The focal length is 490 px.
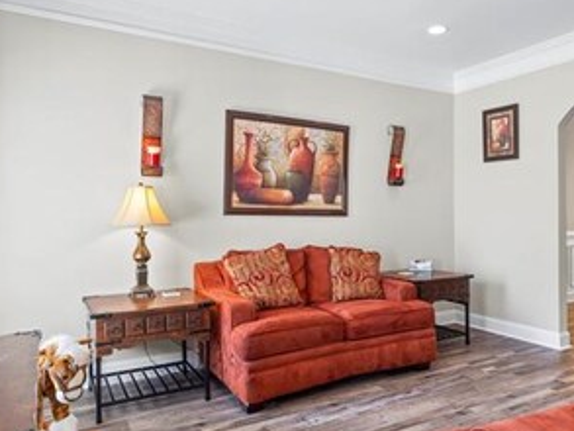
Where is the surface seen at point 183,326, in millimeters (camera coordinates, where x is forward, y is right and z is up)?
(3185, -599, -676)

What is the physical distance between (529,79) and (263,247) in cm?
281

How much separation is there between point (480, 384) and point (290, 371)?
1.33 metres

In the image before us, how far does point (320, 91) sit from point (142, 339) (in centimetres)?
250

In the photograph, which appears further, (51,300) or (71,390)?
(51,300)

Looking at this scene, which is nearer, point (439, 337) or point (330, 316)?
point (330, 316)

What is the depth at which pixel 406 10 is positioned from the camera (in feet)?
11.3

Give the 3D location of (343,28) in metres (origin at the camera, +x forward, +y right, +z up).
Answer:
(3.85, 0.49, 1.50)

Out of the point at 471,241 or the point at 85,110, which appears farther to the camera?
the point at 471,241

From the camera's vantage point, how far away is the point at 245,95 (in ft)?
13.2

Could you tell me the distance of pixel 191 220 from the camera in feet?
12.7

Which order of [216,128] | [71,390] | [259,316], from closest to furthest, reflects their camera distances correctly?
1. [71,390]
2. [259,316]
3. [216,128]

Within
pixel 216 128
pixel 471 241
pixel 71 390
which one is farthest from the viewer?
pixel 471 241

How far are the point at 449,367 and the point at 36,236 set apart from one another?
304 cm

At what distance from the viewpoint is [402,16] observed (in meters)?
3.55

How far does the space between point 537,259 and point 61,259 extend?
3.75m

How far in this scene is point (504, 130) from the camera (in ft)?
14.4

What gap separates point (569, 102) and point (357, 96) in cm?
184

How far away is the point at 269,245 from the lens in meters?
4.12

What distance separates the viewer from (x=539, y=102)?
4034 mm

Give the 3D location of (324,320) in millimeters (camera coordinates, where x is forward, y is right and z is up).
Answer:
(3222, 276, -678)

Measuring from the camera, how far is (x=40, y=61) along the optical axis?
11.3ft

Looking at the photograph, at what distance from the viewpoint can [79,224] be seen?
3.56 meters
